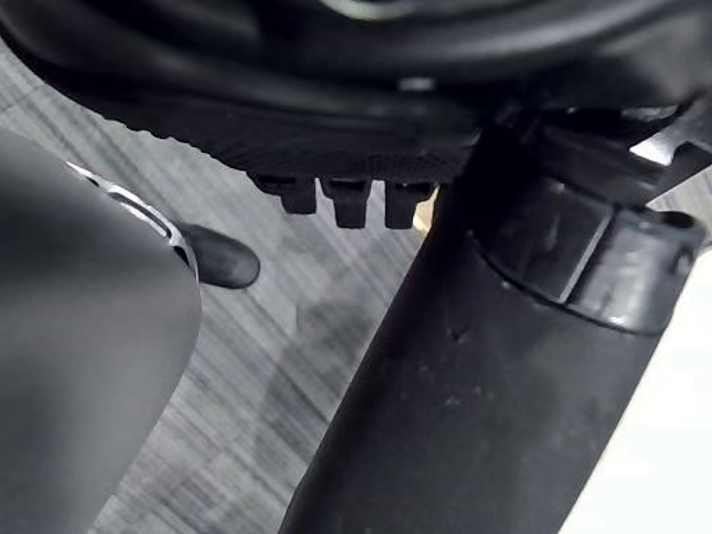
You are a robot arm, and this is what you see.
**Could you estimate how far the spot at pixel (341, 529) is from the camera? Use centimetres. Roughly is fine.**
The spot at pixel (341, 529) sits about 7 centimetres away.

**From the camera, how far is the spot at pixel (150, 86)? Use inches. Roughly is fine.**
The spot at pixel (150, 86) sits about 2 inches away.

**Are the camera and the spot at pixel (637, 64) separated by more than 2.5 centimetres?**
yes

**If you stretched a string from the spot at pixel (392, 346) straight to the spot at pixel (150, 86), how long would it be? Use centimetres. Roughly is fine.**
It's about 5 centimetres.

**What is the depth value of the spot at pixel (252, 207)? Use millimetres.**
The depth is 601 millimetres.

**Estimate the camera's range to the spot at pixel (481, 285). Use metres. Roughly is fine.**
Roughly 0.06 metres.

